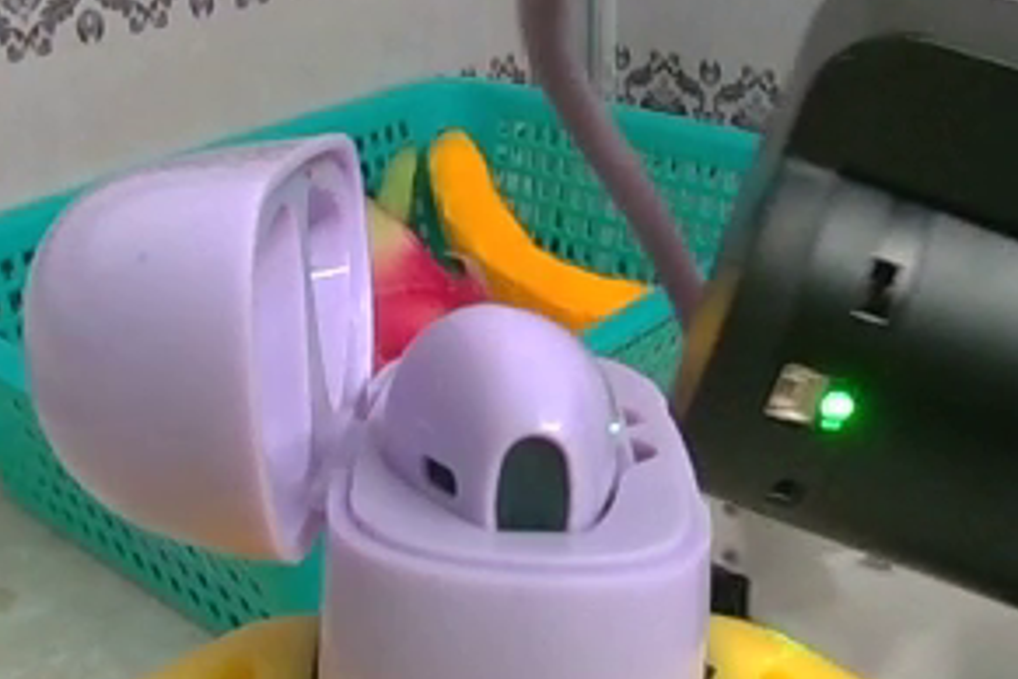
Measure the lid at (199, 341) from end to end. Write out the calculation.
True size ~ 2.1 cm
Opposite edges: (199, 155), (199, 547)
Apparent size = 547 - 155 = 392 px
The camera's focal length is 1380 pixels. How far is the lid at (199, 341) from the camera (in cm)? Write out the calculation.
Distance from the camera = focal length * true size / apparent size = 1380 * 2.1 / 392 = 7.4 cm
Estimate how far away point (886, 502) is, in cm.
15.6
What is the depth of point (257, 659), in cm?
8.4
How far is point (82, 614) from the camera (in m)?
0.490
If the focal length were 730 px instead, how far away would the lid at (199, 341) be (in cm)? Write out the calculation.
Distance from the camera = focal length * true size / apparent size = 730 * 2.1 / 392 = 3.9 cm
